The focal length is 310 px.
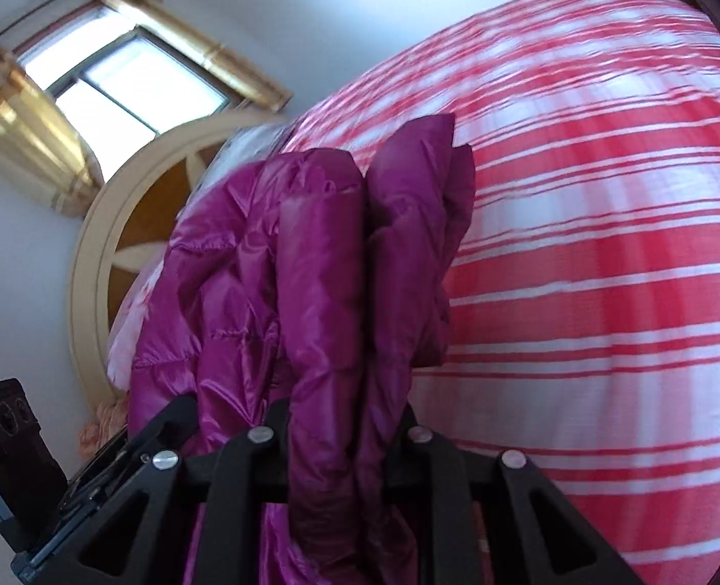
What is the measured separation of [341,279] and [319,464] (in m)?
0.046

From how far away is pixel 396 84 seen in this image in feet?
2.104

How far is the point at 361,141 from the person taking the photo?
21.46 inches

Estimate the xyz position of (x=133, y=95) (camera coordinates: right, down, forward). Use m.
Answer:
(-1.225, -1.113, 1.129)

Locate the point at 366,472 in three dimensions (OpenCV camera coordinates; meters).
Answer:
(0.002, 0.045, 0.070)

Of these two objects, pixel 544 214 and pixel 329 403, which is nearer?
pixel 329 403

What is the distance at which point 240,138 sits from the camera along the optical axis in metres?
1.208

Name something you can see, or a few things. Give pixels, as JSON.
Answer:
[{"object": "curtained window", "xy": [129, 82]}, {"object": "jacket", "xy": [292, 255]}, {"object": "checked bed sheet", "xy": [598, 255]}]

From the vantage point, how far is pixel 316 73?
1.810m

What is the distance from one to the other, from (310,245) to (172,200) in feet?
4.484

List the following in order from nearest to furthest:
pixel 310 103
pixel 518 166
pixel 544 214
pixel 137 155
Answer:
pixel 544 214 → pixel 518 166 → pixel 137 155 → pixel 310 103

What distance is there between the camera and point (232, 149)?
1156mm

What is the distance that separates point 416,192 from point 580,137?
253 millimetres

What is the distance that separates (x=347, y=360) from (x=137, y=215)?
132.5 cm

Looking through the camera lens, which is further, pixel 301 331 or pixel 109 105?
pixel 109 105

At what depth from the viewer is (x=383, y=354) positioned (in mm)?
79

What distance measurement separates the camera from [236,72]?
51.58 inches

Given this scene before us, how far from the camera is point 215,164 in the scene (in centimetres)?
112.4
